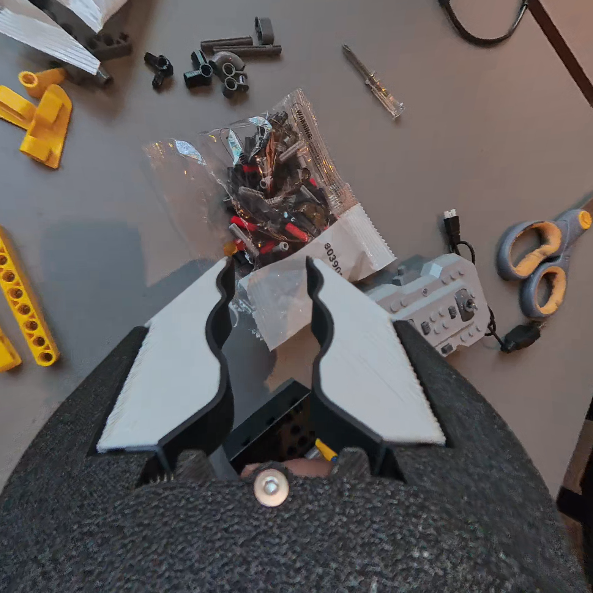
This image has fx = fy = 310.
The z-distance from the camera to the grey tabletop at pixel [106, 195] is 15 centimetres.
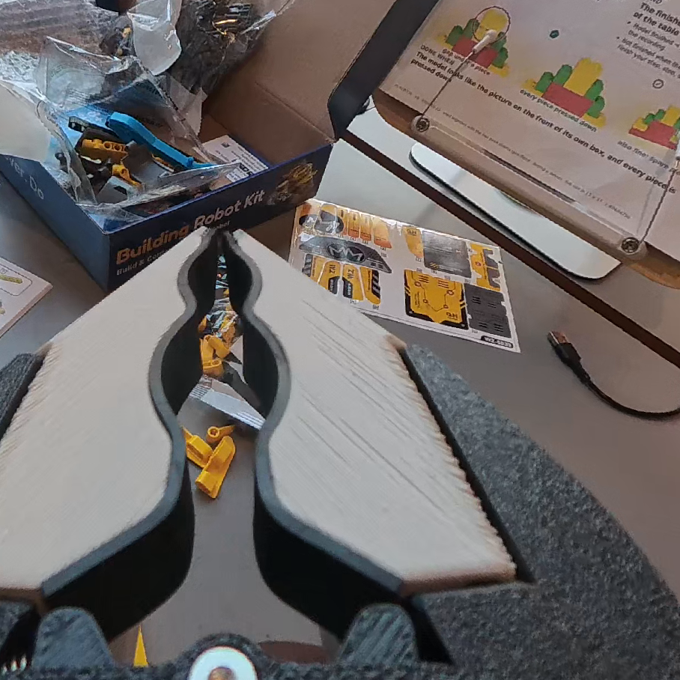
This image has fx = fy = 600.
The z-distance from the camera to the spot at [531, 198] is 54 centimetres.
